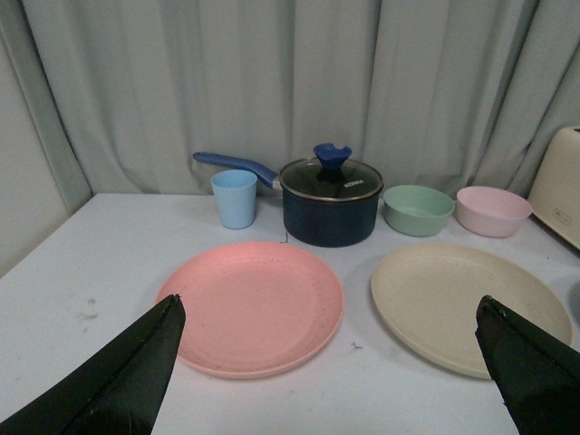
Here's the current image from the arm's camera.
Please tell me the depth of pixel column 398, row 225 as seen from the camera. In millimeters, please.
approximately 615 mm
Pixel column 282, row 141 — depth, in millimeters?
approximately 646 mm
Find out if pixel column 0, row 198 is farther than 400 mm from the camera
yes
